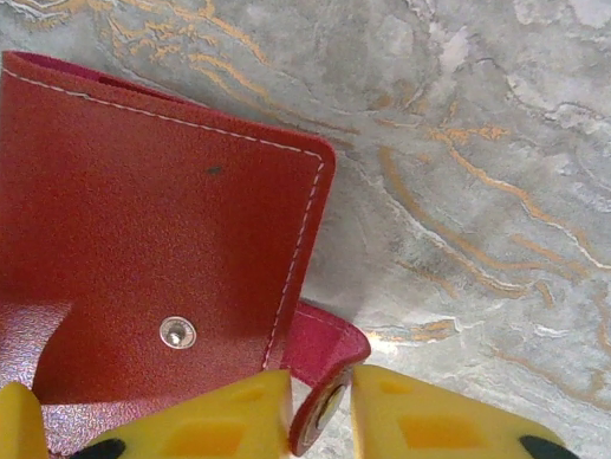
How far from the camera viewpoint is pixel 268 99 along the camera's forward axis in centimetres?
10.9

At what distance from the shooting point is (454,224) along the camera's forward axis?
0.374ft

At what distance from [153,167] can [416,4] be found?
0.068 metres

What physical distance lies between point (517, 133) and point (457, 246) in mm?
31

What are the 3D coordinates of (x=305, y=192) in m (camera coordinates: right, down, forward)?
(0.000, -0.008, 0.101)

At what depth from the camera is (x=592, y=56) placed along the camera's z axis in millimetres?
100

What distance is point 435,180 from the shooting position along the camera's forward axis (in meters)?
0.111

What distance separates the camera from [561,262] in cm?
11.5

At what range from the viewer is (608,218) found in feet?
0.362

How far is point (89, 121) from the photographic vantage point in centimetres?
9.5

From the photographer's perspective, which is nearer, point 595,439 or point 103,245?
point 103,245

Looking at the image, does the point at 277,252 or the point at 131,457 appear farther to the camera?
the point at 277,252

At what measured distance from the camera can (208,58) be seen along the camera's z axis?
0.351ft

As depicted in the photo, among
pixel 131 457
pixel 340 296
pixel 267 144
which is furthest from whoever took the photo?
pixel 340 296

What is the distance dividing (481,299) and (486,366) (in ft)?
0.066

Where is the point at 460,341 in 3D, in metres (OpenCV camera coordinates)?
(0.042, 0.030, 0.123)

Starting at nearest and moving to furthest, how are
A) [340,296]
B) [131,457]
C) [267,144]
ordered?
[131,457] < [267,144] < [340,296]

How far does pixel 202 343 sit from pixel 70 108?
0.196ft

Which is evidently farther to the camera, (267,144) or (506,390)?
(506,390)

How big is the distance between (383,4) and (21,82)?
0.256 ft

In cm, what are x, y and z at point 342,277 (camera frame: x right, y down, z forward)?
(1.0, 1.2, 12.1)

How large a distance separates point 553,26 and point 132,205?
3.96 inches

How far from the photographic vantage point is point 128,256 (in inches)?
4.14
